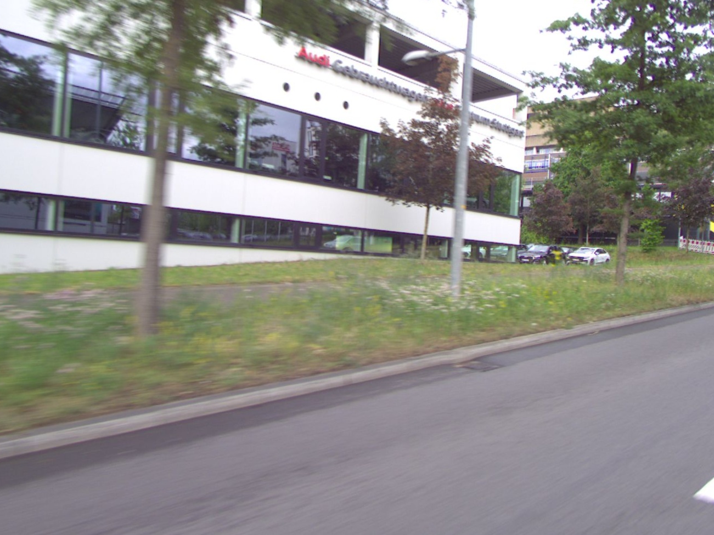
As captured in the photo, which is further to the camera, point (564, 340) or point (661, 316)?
point (661, 316)

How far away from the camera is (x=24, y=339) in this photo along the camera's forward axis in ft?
17.2

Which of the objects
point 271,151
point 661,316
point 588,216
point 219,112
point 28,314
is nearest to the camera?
point 28,314

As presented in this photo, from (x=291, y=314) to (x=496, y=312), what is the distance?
12.5 feet

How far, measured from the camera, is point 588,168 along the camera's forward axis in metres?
55.7

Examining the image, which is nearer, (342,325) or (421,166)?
(342,325)

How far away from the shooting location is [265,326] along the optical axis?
22.9 feet

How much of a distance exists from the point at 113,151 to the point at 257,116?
36.6 ft

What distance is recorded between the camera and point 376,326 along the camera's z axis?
25.2 feet

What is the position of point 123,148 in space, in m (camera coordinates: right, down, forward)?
(-7.02, -3.45, 15.93)

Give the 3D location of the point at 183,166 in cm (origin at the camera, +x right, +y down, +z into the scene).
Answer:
(-560, -313, 1721)

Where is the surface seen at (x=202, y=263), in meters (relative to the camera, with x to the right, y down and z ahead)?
(-5.14, -0.12, 17.89)

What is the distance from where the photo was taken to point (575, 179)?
53.2 metres

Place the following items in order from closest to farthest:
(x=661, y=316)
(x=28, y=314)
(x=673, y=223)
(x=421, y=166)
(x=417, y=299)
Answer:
(x=28, y=314) → (x=417, y=299) → (x=661, y=316) → (x=421, y=166) → (x=673, y=223)

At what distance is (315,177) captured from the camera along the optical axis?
25.1 m

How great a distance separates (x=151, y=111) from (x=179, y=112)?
353 mm

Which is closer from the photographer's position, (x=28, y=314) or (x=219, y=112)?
(x=28, y=314)

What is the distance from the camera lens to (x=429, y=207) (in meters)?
25.8

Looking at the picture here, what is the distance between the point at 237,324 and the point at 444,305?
3.61 m

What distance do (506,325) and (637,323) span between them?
3.82 metres

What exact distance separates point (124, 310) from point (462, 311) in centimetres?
494

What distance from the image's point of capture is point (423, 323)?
830 centimetres

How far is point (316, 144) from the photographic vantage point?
2364 cm
